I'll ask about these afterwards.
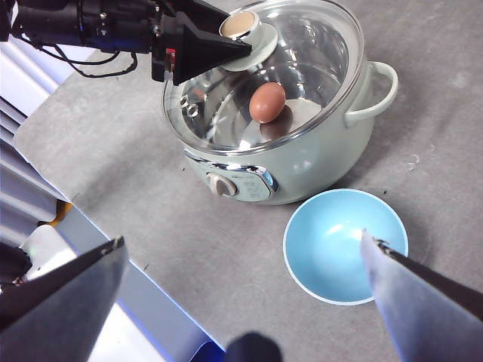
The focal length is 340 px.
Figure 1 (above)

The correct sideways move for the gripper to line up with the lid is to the right.
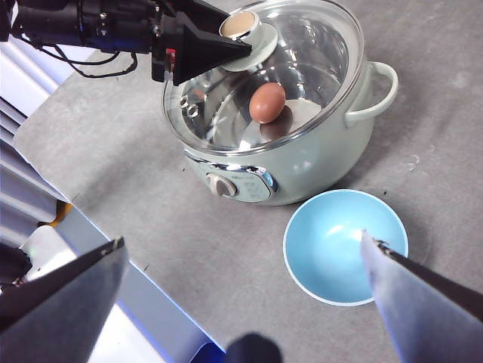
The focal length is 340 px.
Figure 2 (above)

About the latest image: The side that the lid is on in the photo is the right.
